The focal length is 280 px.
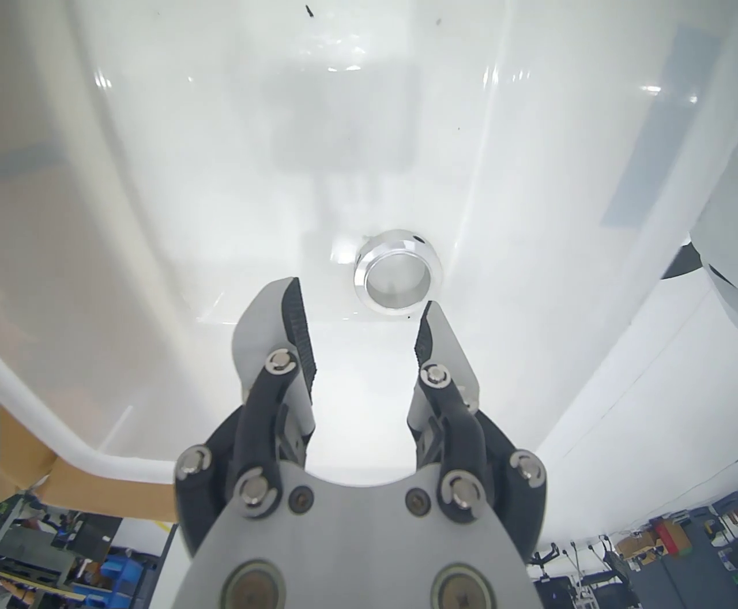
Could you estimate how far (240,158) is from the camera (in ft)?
0.421

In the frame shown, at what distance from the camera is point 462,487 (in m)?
0.060

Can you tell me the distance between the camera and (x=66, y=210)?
0.421 feet

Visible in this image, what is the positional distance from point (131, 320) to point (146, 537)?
460.9 centimetres

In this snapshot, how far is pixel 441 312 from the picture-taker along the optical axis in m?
0.122

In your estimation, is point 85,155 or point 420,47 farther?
point 85,155

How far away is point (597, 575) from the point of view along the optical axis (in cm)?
356.6

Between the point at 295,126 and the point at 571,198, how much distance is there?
144mm

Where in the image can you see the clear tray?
(369, 116)

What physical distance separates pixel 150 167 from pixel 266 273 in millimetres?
76

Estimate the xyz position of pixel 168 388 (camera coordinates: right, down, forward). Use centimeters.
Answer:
(-14.7, 6.1, 20.5)

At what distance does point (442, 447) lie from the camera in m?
0.070

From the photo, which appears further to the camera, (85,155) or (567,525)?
(567,525)

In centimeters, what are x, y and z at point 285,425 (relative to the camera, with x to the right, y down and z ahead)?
(-2.1, 3.3, 7.6)

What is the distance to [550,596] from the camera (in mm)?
3392

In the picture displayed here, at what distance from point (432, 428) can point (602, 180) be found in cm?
15.4

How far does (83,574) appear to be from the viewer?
9.554ft

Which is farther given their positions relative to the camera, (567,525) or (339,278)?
(567,525)
